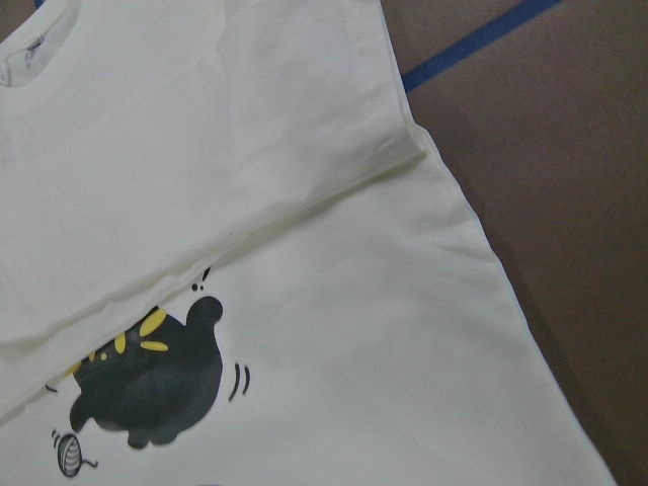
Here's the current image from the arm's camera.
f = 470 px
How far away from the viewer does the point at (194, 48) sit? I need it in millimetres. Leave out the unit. 312
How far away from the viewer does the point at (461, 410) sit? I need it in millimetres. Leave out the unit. 213
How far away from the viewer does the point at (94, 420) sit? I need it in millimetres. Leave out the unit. 323
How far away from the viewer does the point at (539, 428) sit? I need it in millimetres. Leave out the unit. 198
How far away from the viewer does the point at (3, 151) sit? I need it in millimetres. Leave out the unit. 410
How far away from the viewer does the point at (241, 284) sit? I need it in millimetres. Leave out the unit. 275
